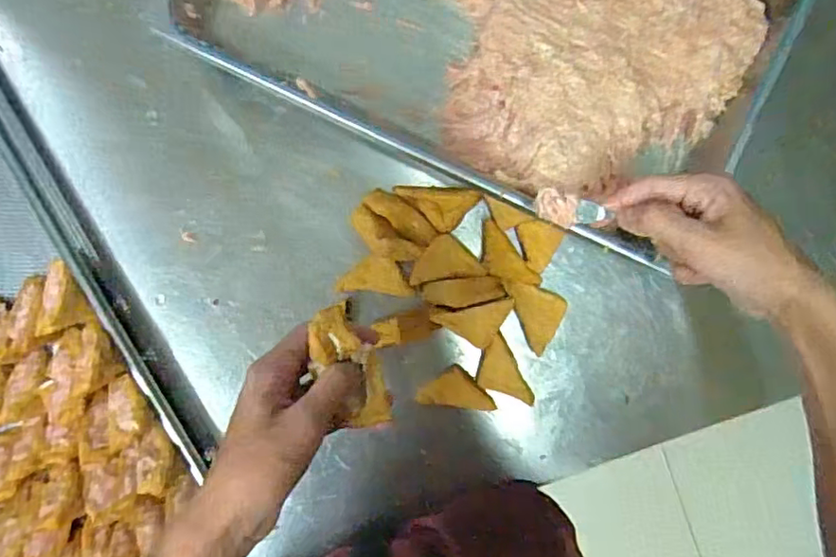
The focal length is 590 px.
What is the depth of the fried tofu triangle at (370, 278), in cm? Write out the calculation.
Edges: (336, 286), (412, 290)
Real size ≈ 7.3 cm
Apparent size = sqrt((412 - 336)^2 + (290 - 286)^2) = 76 px
Distance from the camera = focal length * real size / apparent size = 590 * 7.3 / 76 = 56.7 cm
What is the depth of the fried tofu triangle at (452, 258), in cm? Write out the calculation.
Edges: (409, 280), (484, 268)
Real size ≈ 7.4 cm
Apparent size = sqrt((484 - 409)^2 + (280 - 268)^2) = 76 px
Distance from the camera = focal length * real size / apparent size = 590 * 7.4 / 76 = 57.4 cm
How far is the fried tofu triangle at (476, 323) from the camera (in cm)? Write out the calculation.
Edges: (432, 319), (512, 307)
Real size ≈ 7.7 cm
Apparent size = sqrt((512 - 432)^2 + (319 - 307)^2) = 81 px
Distance from the camera = focal length * real size / apparent size = 590 * 7.7 / 81 = 56.1 cm
